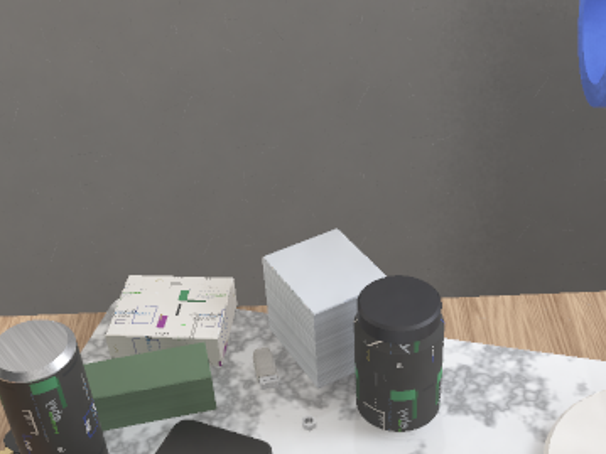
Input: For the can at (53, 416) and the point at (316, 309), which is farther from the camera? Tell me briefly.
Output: The point at (316, 309) sits farther back.
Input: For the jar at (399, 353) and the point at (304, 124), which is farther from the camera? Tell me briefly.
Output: The point at (304, 124) sits farther back.
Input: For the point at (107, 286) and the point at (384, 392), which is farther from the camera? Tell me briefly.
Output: The point at (107, 286) sits farther back.
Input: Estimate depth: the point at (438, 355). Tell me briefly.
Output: The depth is 24.4 inches.
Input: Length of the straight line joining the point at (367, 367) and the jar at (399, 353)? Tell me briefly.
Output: Close to 1.2 inches.
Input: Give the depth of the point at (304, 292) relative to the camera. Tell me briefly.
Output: Approximately 26.2 inches.
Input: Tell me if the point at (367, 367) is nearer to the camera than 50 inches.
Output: yes
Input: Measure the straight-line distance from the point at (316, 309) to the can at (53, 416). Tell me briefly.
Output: It comes to 7.7 inches.
